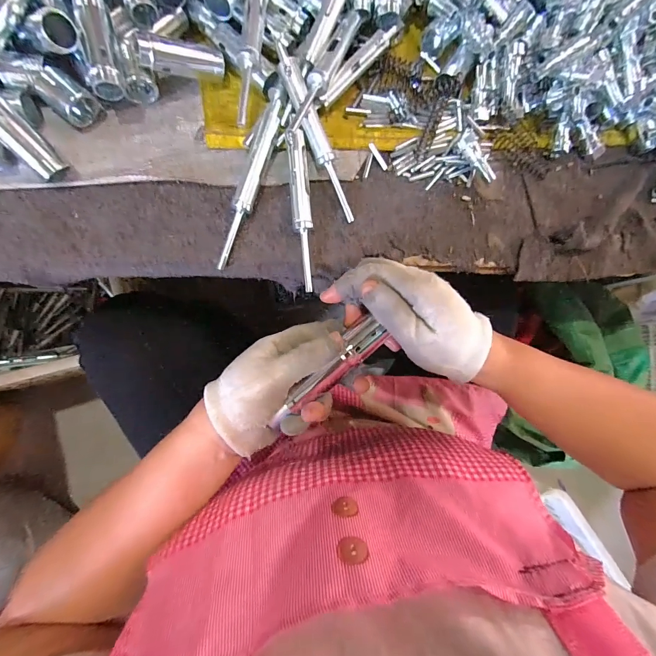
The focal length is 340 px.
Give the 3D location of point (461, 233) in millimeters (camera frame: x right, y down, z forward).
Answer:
(136, -96, 344)

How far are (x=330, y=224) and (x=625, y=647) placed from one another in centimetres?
32.0

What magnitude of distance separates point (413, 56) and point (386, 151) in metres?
0.11

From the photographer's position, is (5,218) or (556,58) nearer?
(5,218)

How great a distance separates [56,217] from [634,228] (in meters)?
0.57

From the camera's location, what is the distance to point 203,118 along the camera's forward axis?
0.31m

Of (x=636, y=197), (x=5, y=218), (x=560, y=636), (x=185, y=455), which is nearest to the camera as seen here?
(x=560, y=636)

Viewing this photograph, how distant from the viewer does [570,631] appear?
153 millimetres

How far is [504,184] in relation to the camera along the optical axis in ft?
1.18

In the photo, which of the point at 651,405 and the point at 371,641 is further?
the point at 651,405

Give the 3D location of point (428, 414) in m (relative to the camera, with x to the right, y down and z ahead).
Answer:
(0.139, 0.119, 0.468)

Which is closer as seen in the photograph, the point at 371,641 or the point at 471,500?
the point at 371,641

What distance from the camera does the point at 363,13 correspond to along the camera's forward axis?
31.5cm

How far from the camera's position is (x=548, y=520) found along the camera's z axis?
0.689 feet

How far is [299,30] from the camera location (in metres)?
0.32

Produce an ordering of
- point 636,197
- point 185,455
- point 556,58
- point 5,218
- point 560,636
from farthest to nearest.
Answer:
point 636,197, point 556,58, point 5,218, point 185,455, point 560,636

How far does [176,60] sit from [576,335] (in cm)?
70.1

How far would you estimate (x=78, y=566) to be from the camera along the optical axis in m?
0.24

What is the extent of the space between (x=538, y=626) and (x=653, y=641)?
0.05 m

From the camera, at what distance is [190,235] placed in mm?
302

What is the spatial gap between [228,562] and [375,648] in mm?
92

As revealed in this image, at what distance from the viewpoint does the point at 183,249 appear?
0.30 m

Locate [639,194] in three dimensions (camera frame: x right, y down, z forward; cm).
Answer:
(34.4, -14.7, 37.3)
